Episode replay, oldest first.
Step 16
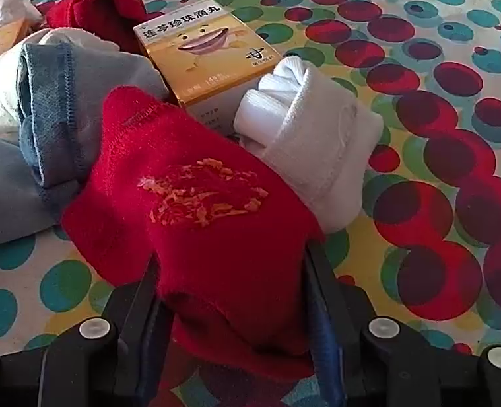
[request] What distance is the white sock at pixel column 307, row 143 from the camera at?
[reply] Approximately 13cm.
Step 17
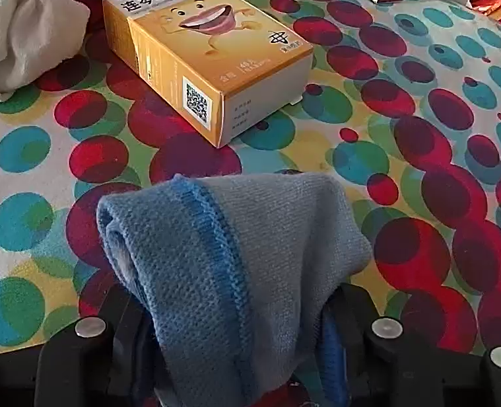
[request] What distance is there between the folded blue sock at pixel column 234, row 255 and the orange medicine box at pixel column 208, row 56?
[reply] Approximately 9cm.
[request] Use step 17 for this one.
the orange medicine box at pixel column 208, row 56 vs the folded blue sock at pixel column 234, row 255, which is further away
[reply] The orange medicine box.
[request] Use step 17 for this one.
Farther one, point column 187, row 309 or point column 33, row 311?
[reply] Point column 33, row 311.
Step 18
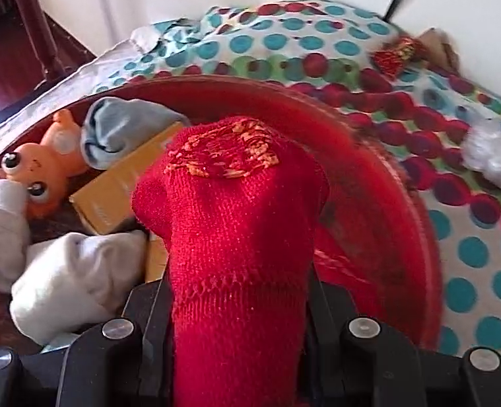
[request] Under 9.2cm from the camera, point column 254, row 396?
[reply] Yes.
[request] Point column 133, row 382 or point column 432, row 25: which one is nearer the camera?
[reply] Point column 133, row 382.
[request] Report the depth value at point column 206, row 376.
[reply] Approximately 7cm.
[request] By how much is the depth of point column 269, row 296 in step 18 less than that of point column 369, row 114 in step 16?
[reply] 6cm.
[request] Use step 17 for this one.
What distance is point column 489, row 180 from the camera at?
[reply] Approximately 17cm.
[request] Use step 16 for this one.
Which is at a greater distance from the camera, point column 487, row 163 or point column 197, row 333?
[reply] Point column 487, row 163.
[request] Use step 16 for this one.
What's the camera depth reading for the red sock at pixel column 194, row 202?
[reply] Approximately 10cm.
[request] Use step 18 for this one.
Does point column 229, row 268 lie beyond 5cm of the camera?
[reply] Yes.
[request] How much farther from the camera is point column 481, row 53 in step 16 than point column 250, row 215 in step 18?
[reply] 12cm.
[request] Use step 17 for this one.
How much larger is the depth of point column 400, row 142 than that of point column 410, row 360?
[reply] Approximately 10cm.
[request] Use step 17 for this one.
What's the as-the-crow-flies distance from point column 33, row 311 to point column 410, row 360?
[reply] Approximately 11cm.
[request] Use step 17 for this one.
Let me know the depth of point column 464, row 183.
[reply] Approximately 16cm.
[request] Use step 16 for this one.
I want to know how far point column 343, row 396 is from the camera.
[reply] Approximately 7cm.
